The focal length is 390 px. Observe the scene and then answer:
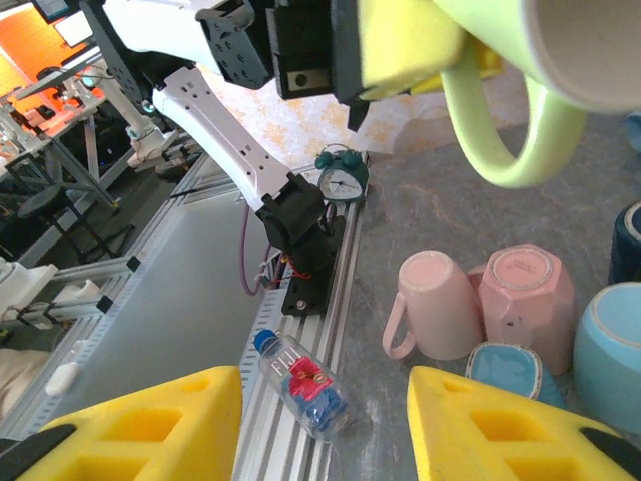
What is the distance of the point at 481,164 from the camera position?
4.50 inches

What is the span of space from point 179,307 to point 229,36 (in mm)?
524

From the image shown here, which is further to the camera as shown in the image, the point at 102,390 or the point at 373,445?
the point at 102,390

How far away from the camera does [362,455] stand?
381mm

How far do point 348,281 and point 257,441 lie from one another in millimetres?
237

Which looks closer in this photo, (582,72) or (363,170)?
(582,72)

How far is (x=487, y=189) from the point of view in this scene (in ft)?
1.924

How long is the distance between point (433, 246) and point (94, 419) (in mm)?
520

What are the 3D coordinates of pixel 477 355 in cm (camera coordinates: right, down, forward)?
(11.7, 9.0, 29.8)

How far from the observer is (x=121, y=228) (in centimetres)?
301.1

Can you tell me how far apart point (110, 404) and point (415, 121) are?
2.531ft

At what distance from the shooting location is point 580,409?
330mm

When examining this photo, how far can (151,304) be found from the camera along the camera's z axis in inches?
29.02

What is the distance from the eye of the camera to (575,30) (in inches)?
2.69

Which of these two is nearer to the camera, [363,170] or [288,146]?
[363,170]

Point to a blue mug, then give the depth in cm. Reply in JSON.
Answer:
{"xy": [613, 341], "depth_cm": 26.7}

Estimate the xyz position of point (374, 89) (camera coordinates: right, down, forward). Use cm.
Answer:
(1.8, -5.4, 14.4)

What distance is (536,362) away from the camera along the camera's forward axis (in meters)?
0.277
